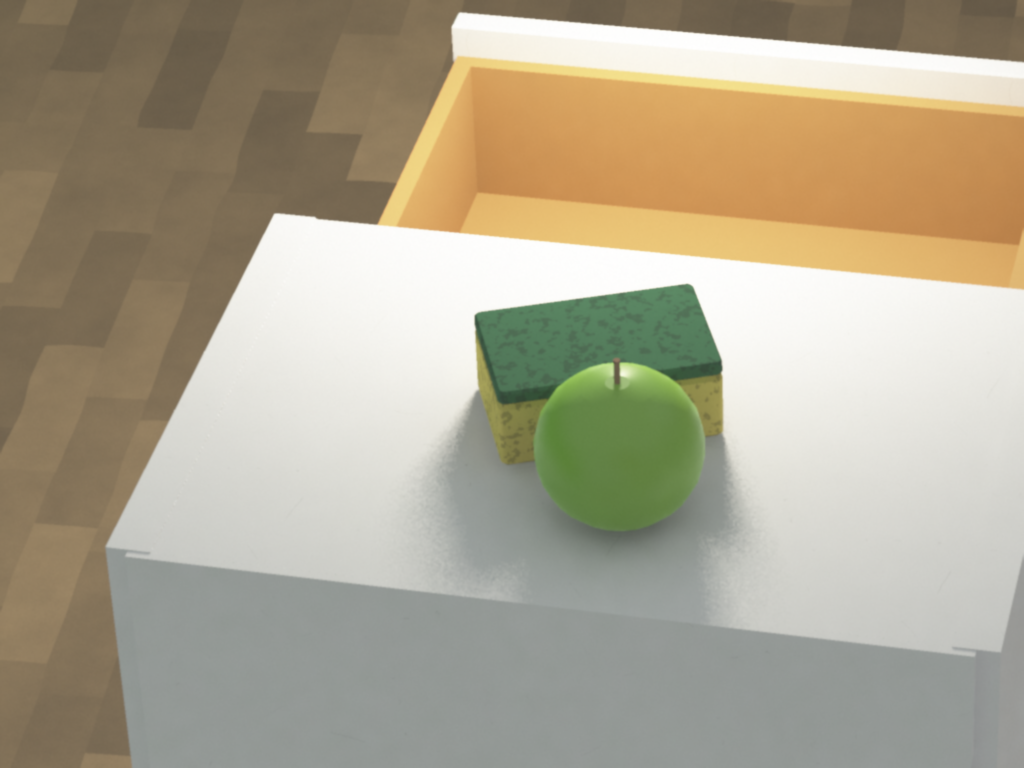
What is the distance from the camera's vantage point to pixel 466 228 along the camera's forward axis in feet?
6.379

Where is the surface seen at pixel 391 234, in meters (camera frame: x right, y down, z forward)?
(-0.049, -0.061, 1.757)

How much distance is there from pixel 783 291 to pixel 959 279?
0.204m

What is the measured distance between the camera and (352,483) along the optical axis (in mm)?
1620

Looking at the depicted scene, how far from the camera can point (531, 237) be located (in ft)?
6.352

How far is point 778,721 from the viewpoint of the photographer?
1.561 metres

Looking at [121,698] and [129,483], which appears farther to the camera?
[129,483]

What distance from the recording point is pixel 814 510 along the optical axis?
1.595m

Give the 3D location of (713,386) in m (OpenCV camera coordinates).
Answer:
(0.076, 0.001, 1.620)

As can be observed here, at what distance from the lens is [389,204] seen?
1.839m

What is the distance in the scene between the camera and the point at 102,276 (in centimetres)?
271.9

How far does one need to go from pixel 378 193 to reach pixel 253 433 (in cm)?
114.4

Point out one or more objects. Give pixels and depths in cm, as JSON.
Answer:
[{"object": "sponge", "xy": [587, 339], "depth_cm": 163.0}]

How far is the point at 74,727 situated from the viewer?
2.360 meters

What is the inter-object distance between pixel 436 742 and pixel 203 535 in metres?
0.117

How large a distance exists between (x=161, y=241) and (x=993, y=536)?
1.246m

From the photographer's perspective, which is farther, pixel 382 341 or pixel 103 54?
pixel 103 54

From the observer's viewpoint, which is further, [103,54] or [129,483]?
[103,54]
